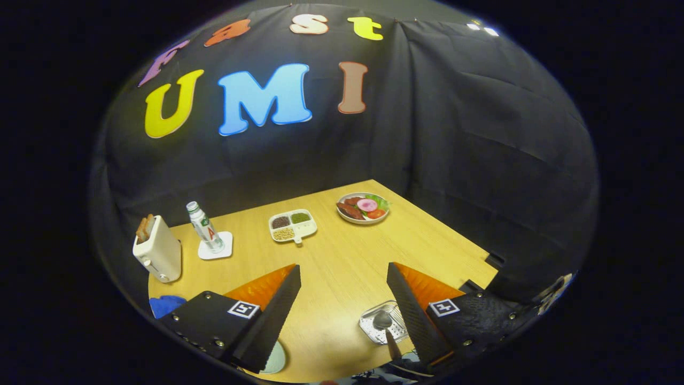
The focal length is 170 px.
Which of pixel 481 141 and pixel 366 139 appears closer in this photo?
pixel 481 141

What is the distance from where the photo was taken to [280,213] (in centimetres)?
66.9

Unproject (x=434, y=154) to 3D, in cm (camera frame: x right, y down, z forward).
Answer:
(42.4, -25.2, 74.5)

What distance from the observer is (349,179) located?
0.88 m

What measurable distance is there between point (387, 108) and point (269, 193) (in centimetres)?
71.5

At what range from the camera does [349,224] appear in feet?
1.96

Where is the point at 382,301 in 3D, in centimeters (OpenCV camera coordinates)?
(8.0, 25.4, 31.4)

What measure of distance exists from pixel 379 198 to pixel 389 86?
0.63 m

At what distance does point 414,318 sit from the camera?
0.228 feet

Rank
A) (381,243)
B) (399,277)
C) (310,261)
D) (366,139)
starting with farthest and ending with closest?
(366,139) > (381,243) > (310,261) > (399,277)

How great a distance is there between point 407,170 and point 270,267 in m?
0.81

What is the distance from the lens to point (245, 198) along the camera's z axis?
65.1 centimetres

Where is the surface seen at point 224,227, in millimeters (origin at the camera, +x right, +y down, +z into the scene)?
(-476, 124, 556)

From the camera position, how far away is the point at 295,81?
511mm

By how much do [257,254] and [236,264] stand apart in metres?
0.08

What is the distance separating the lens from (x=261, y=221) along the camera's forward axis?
612mm

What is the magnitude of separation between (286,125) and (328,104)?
0.21m

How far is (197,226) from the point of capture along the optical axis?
356 millimetres

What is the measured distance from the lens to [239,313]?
5.5cm

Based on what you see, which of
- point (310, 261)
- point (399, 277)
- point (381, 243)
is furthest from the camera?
point (381, 243)

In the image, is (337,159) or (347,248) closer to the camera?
(347,248)

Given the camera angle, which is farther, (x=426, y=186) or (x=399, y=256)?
(x=426, y=186)

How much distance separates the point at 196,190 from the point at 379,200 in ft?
2.48
